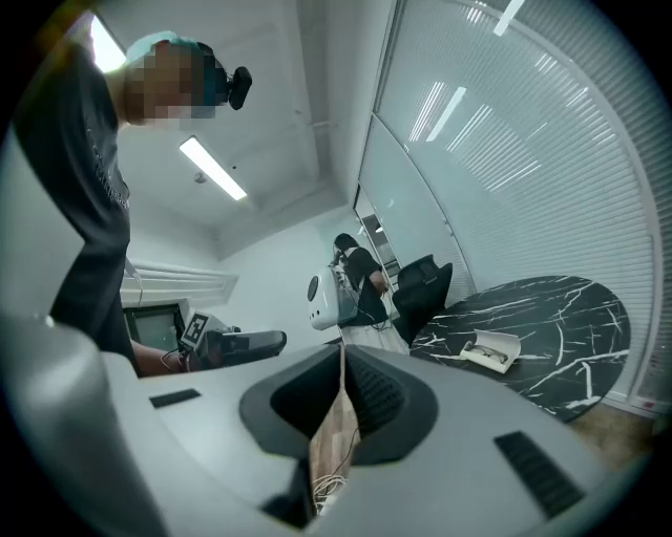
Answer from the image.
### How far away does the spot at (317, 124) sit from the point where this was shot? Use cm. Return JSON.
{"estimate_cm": 172.1}

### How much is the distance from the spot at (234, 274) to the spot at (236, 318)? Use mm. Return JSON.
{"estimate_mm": 897}

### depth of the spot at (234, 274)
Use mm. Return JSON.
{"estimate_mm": 2807}

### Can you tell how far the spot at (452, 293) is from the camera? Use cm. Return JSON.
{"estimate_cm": 122.4}

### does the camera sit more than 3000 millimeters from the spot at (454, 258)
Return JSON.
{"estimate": false}

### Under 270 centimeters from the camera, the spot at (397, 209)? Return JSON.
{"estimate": true}

